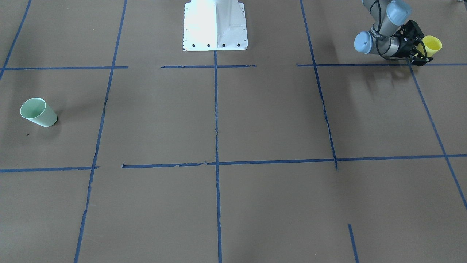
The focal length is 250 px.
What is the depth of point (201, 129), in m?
0.883
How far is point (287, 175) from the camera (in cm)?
82.9
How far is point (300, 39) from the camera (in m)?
1.071
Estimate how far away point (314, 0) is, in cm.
117.6
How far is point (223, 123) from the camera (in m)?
0.894
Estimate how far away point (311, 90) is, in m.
0.967
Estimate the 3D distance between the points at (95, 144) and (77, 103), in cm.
18.2
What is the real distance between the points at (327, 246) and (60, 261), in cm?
76.4
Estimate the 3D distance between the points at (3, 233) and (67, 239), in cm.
18.3
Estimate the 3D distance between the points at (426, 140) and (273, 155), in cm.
56.5
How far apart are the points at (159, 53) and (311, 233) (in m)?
0.859
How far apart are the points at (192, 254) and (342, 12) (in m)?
1.171
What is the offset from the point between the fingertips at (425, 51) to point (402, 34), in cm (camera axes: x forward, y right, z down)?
-9.0, -15.5, -3.4
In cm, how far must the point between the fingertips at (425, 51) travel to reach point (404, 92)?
20.9
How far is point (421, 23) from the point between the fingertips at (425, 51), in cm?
22.2
